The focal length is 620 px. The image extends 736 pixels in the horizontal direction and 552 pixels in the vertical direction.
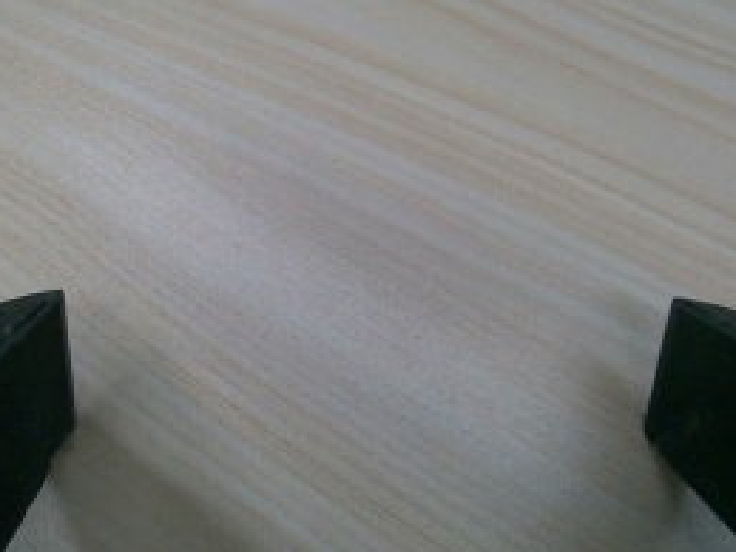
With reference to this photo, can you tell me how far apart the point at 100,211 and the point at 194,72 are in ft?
0.127

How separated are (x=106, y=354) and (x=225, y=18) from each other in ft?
0.269

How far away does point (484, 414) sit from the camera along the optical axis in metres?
0.103

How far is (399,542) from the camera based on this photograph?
0.093 meters

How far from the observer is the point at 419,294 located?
4.39 inches

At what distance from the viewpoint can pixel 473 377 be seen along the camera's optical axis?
10.6cm

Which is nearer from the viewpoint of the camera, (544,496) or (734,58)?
(544,496)

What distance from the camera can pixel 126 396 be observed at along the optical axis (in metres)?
0.098

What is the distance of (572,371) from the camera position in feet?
0.354

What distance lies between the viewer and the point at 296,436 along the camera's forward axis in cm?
9.8

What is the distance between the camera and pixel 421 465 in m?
0.098

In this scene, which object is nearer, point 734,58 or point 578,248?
point 578,248

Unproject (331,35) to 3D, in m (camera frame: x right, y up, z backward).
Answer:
(-0.009, 0.054, -0.138)

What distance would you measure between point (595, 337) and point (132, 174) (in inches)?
3.56

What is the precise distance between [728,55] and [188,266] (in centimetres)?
12.6

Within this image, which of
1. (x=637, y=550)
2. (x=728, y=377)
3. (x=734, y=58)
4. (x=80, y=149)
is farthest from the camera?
(x=734, y=58)

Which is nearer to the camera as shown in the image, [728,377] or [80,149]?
[728,377]

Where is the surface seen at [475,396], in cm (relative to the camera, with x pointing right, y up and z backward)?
(1.7, -2.0, -10.4)

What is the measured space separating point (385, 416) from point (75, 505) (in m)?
0.050

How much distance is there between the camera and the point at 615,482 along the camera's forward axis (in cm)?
10.1

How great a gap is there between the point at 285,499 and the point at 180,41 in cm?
9.9

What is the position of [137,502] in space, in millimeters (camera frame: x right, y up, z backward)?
(-35, -35, -91)

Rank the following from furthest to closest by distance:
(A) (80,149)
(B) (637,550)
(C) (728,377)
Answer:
(A) (80,149)
(B) (637,550)
(C) (728,377)
